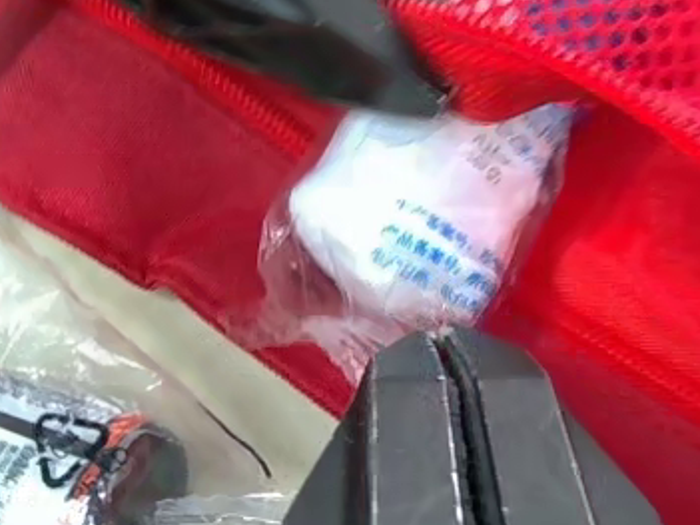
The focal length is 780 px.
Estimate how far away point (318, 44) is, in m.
0.103
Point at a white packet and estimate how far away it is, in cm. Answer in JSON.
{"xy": [411, 228], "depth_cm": 11.0}
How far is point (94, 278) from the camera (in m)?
0.138
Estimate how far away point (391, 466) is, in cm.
6.4
